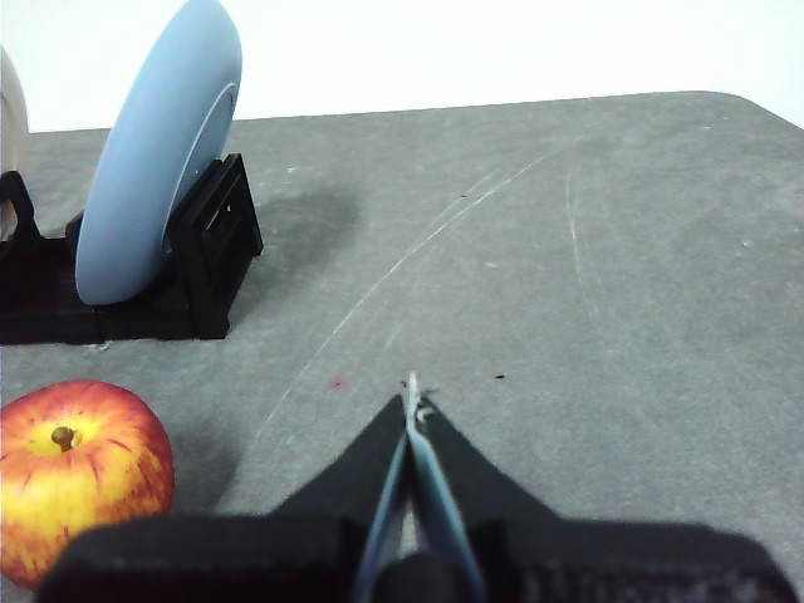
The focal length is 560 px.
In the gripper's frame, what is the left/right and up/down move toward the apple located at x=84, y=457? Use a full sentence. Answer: Aligning the claw with the apple located at x=84, y=457 in the gripper's own frame takes 11 centimeters to the left and 5 centimeters down.
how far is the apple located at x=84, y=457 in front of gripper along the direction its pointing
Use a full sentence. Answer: The forward distance from the fingertips along the gripper's pointing direction to the apple located at x=84, y=457 is 5 centimeters.
